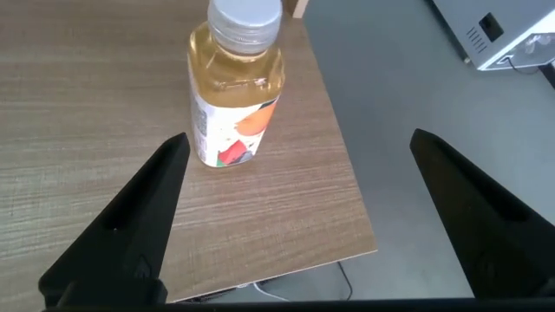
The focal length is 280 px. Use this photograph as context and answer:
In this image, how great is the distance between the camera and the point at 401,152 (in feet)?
4.37

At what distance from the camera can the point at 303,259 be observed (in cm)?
28.2

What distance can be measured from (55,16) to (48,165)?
0.17m

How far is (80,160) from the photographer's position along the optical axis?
0.26m

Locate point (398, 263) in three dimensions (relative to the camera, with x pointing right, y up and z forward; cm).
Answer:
(49.2, -43.7, 114.3)

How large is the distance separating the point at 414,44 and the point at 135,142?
5.679 feet

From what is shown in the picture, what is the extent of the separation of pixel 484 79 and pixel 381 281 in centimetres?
136.7

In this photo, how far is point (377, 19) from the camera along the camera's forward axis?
5.240ft

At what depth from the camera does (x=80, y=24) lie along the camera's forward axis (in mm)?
308

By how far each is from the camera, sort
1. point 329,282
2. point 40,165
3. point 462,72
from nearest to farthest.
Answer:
1. point 40,165
2. point 329,282
3. point 462,72

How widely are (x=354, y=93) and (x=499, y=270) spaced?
1381 millimetres

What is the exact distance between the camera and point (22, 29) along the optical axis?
0.29 meters

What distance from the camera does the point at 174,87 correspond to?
1.027 ft

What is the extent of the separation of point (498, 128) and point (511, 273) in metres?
1.89

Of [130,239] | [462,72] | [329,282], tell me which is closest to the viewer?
[130,239]

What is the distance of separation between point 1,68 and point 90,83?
0.07 m

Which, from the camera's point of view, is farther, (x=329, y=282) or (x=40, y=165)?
(x=329, y=282)

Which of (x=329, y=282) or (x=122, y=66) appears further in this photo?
(x=329, y=282)

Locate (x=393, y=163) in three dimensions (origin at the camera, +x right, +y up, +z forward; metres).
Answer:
(0.534, -0.036, 1.300)

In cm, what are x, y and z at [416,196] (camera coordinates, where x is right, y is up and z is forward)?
(62.9, -18.4, 127.2)

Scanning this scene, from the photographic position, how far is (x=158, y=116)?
29.5 cm

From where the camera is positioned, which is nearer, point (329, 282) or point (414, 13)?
point (329, 282)

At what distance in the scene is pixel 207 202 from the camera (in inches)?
10.87
